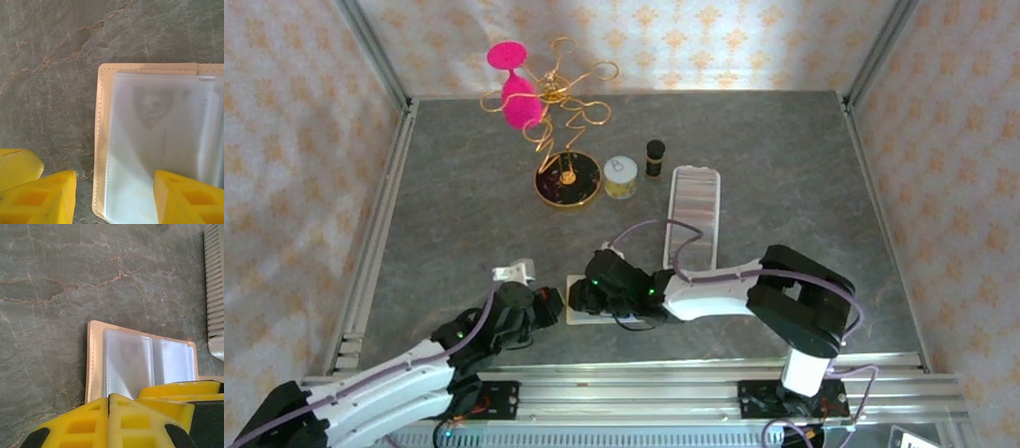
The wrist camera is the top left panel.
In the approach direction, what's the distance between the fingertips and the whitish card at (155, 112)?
15 millimetres
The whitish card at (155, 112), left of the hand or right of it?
right
